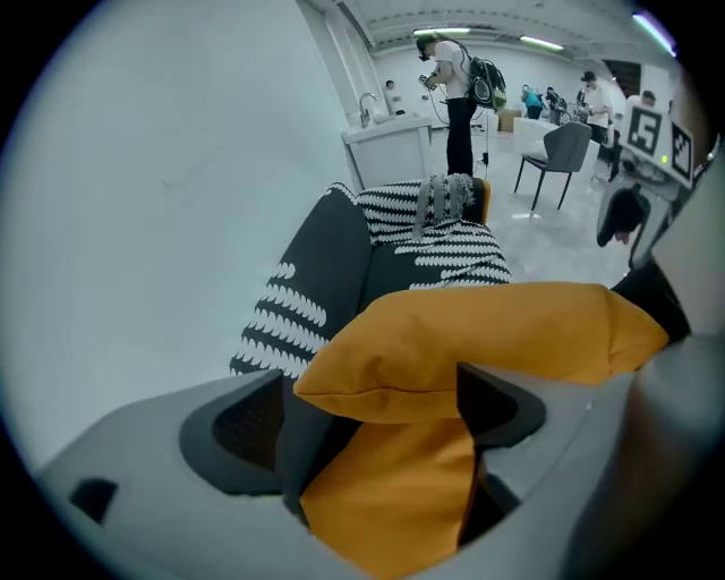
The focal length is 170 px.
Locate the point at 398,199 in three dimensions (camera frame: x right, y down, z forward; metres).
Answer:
(0.135, -0.368, 0.659)

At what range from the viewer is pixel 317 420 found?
327 millimetres

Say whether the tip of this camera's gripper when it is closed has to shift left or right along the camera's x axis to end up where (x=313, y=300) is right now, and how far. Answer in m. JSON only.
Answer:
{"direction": "left", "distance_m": 0.137}

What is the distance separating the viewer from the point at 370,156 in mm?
859

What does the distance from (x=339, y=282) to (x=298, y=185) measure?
0.343 meters

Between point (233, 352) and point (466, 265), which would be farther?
point (466, 265)

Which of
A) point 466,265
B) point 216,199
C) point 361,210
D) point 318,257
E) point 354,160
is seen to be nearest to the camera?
point 216,199

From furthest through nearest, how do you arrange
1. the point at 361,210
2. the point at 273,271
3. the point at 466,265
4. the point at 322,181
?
the point at 361,210 → the point at 322,181 → the point at 466,265 → the point at 273,271

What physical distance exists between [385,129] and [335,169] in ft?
1.222

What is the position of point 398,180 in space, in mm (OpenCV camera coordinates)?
(199, -662, 941)

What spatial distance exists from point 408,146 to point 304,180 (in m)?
0.670

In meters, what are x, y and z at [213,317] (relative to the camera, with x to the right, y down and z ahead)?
(-0.281, 0.054, 0.254)

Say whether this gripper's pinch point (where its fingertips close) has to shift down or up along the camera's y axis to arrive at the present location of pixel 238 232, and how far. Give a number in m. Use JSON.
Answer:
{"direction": "up", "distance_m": 0.172}

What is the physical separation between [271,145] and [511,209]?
1773mm

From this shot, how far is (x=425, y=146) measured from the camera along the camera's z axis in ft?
2.495

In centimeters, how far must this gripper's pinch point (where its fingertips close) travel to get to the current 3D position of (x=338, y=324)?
37.0

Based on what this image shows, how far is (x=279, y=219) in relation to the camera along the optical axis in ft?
1.364

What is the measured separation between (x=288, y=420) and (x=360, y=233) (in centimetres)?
64.7

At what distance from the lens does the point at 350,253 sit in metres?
0.593

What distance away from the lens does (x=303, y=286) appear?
0.399 m

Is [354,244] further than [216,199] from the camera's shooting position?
Yes

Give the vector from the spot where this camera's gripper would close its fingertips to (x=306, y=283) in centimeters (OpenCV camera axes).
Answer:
(-15.4, -6.5, 29.8)

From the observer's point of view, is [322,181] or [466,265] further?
[322,181]

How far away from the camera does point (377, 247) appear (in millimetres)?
748

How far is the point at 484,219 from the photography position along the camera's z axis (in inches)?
25.30

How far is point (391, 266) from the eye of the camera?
64.8 centimetres

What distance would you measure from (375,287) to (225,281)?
458 mm
